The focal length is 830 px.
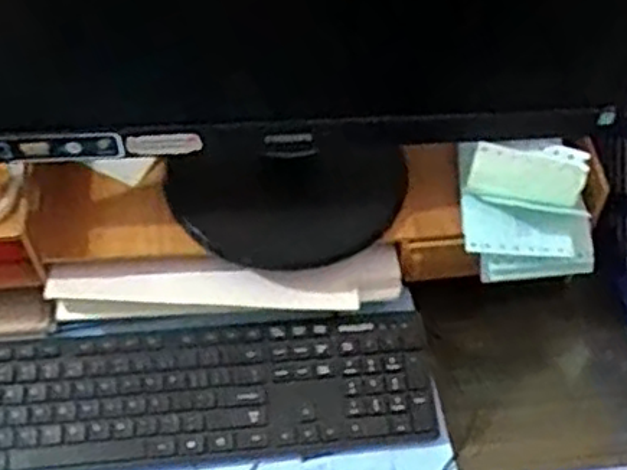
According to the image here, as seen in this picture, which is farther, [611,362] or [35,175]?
[611,362]

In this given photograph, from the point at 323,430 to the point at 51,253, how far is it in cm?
26.9

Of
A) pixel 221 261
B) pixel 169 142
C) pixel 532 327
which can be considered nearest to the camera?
pixel 169 142

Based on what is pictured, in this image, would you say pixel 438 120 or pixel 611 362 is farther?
pixel 611 362

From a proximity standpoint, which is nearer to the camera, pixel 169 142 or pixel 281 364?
pixel 169 142

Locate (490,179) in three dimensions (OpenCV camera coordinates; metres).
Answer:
(0.145, -0.045, 0.675)

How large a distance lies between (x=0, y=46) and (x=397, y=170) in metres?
0.315

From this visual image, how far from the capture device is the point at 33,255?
709mm

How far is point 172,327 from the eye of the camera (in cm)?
74.4

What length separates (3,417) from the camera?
71.6 cm

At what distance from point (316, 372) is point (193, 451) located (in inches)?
4.81

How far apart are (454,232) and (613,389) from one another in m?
0.227

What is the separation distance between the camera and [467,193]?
690 mm

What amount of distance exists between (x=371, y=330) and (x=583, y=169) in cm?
23.2

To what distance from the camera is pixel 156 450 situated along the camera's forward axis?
2.281 ft

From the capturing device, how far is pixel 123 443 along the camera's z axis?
699 millimetres

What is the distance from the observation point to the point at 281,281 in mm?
729

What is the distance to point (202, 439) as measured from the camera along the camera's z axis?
27.46 inches

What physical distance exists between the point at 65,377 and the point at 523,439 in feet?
1.324

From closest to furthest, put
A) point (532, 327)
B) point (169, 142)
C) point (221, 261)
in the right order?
1. point (169, 142)
2. point (221, 261)
3. point (532, 327)

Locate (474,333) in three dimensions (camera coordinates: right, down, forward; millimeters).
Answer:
(157, 96, 793)

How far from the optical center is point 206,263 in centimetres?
72.7

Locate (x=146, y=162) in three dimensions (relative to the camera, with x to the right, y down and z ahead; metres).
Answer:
(-0.140, -0.061, 0.728)
